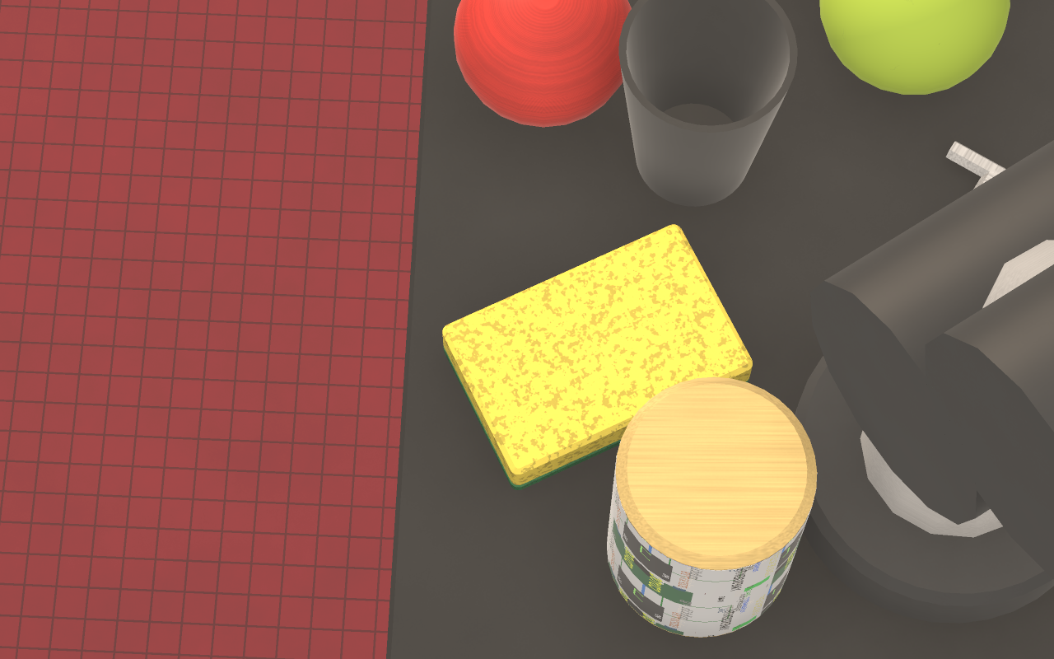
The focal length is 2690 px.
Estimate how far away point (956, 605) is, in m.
1.047
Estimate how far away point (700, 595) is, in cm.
100.9
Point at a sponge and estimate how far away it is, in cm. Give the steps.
Location: (590, 352)
Edge pixels: (474, 411), (719, 299)
Size in the image = √((719 − 474)² + (411 − 299)²) = 269 px
Physical size ≈ 11.0 cm
Depth = focal length × physical size / size in the image = 2690 × 11.0 / 269 = 110.0 cm
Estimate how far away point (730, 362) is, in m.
1.089
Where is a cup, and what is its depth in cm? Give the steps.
Location: (703, 86)
Edge pixels: (627, 103), (781, 103)
Size in the image = 781 − 627 = 154 px
Physical size ≈ 6.0 cm
Depth = focal length × physical size / size in the image = 2690 × 6.0 / 154 = 104.8 cm
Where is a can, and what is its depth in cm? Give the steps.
Location: (708, 505)
Edge pixels: (613, 483), (803, 530)
Size in the image = √((803 − 613)² + (530 − 483)²) = 196 px
Physical size ≈ 7.1 cm
Depth = focal length × physical size / size in the image = 2690 × 7.1 / 196 = 97.4 cm
